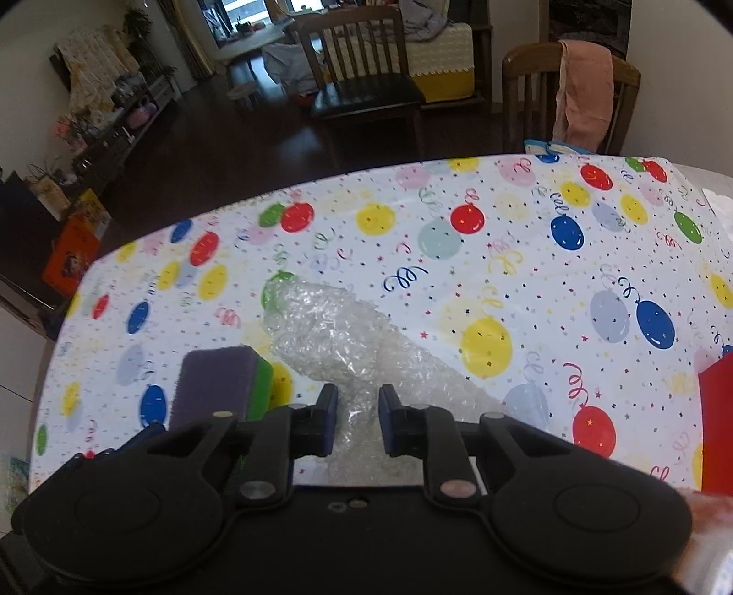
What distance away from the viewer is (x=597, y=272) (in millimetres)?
273

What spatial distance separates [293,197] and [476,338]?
0.275m

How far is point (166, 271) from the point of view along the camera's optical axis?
0.394 metres

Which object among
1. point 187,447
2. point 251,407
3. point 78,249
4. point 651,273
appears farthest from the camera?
point 78,249

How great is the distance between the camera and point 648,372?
0.706ft

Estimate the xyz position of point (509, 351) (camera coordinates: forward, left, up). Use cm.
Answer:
(25.8, -12.1, -3.2)

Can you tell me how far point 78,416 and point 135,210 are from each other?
221.4cm

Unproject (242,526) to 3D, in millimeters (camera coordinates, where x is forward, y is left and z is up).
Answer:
(46, 19, -36)

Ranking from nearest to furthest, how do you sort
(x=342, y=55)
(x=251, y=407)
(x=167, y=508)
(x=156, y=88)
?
1. (x=167, y=508)
2. (x=251, y=407)
3. (x=342, y=55)
4. (x=156, y=88)

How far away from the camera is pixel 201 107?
271.9cm

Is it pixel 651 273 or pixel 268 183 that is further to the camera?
pixel 268 183

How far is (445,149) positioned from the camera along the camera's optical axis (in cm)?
148.0

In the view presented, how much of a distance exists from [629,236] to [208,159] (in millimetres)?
2413

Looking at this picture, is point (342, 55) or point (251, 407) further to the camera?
point (342, 55)

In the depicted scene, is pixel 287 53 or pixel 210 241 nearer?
pixel 210 241

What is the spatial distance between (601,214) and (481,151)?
1341 mm

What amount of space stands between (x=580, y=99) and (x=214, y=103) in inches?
127.24

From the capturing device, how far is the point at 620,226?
29.1 centimetres

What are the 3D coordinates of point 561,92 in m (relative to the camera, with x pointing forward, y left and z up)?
(0.628, -0.516, 0.563)

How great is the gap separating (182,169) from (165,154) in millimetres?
538

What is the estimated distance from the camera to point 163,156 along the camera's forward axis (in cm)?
231.2

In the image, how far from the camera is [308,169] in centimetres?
168.3

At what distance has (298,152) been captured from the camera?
179.8 centimetres
